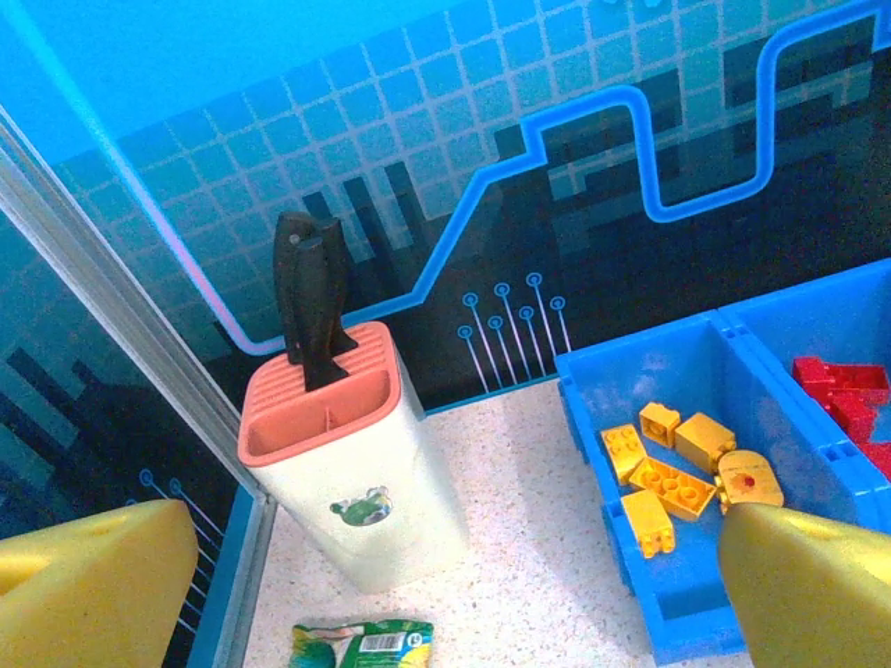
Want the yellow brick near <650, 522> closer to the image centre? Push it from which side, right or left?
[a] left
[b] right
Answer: [b]
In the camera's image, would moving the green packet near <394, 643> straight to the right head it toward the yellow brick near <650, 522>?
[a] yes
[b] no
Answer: [a]
